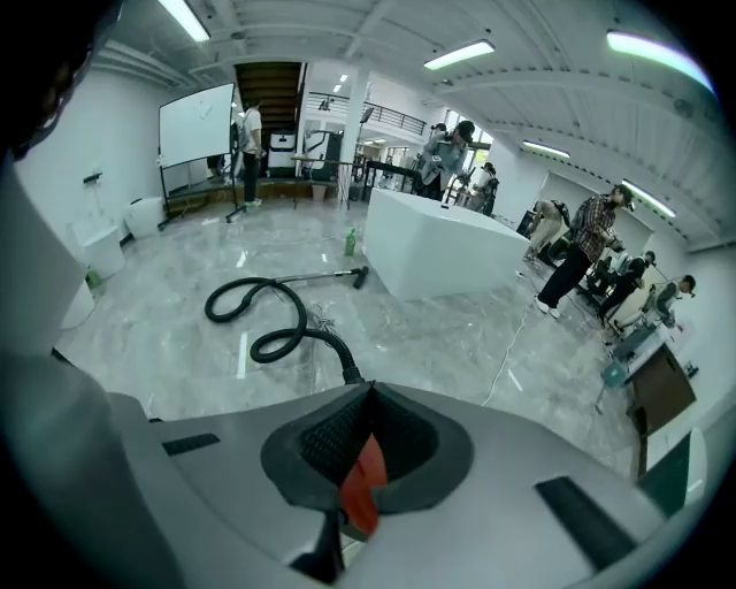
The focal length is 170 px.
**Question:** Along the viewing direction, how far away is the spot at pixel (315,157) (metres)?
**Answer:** about 2.96 m

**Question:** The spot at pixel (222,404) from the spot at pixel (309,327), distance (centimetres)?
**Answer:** about 54 cm

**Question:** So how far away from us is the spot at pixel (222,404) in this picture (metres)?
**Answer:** about 0.51 m

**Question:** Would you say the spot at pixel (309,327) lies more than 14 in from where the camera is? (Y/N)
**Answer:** Y

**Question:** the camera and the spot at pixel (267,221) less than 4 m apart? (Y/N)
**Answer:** Y

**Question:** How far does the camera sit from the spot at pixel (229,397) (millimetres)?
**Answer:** about 537 mm

